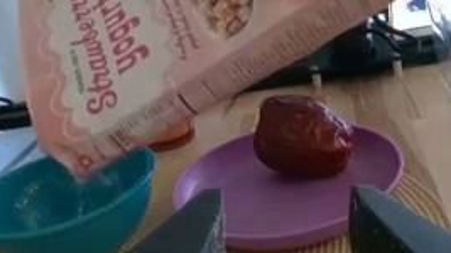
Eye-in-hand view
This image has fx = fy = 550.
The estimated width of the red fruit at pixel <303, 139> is 81 millimetres.
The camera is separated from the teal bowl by 479 millimetres.
